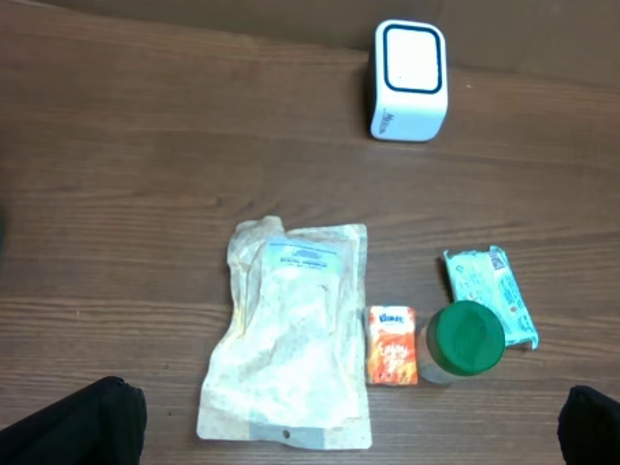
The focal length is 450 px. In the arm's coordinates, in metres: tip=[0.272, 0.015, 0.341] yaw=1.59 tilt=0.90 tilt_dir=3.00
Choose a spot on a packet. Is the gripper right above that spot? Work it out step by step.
Packet: pixel (390, 319)
Spot straight below the gripper: (270, 437)
Offset right in the image: about 0.109 m
Offset up in the image: about 0.110 m
Image right, in the arm's axes = (cos(yaw), sin(yaw)) = (cos(1.59), sin(1.59)) = (-0.019, 1.000)
Image up, in the arm's axes = (-sin(yaw), cos(yaw)) = (-1.000, -0.019)
Move = offset right * image right + offset up * image up = 0.109 * (-0.019, 1.000) + 0.110 * (-1.000, -0.019) = (-0.112, 0.107) m
Target = tip + move = (0.272, 0.015) + (-0.112, 0.107) = (0.160, 0.122) m
Length of the move = sqrt((-0.112)^2 + 0.107^2) = 0.155 m
Lined up (within 0.02 m)? 0.155 >= 0.02, so no
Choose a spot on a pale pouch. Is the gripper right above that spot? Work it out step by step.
Pale pouch: pixel (283, 394)
Spot straight below the gripper: (270, 437)
Offset right in the image: about 0.010 m
Offset up in the image: about 0.036 m
Image right, in the arm's axes = (cos(yaw), sin(yaw)) = (cos(1.59), sin(1.59)) = (-0.019, 1.000)
Image up, in the arm's axes = (-sin(yaw), cos(yaw)) = (-1.000, -0.019)
Move = offset right * image right + offset up * image up = 0.010 * (-0.019, 1.000) + 0.036 * (-1.000, -0.019) = (-0.036, 0.009) m
Target = tip + move = (0.272, 0.015) + (-0.036, 0.009) = (0.236, 0.024) m
Length of the move = sqrt((-0.036)^2 + 0.009^2) = 0.037 m
Lined up (within 0.02 m)? 0.037 >= 0.02, so no
